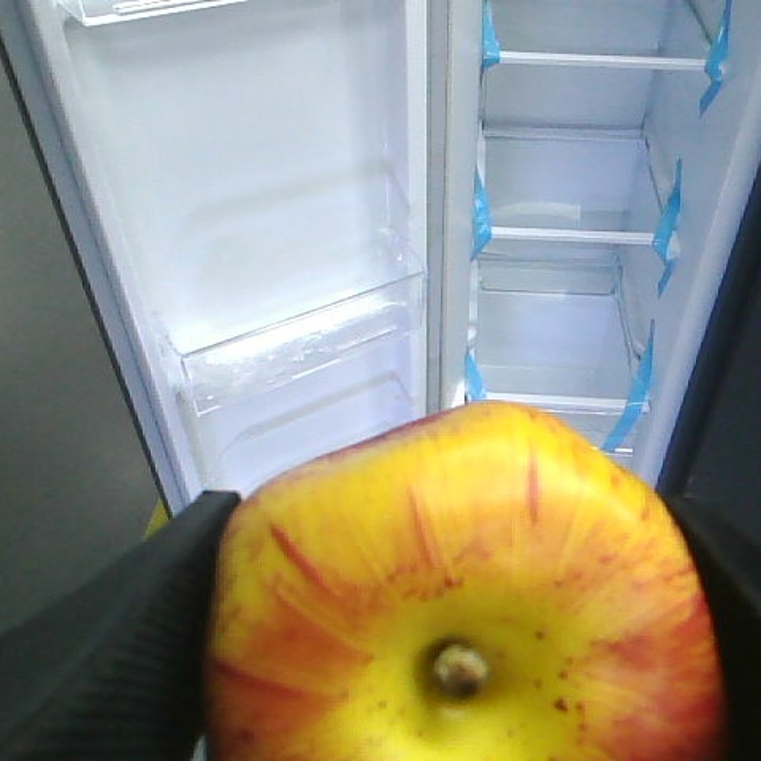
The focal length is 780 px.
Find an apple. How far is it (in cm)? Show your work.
Position in the image: (458, 587)
Opposite edges: (216, 581), (698, 581)
Size in the image = 698 − 216 = 482 px
Physical size ≈ 5.9 cm
Distance = focal length × physical size ÷ size in the image = 780 × 5.9 ÷ 482 = 9.5 cm
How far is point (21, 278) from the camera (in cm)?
172.2
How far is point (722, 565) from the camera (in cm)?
9.4
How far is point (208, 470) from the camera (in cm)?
91.3
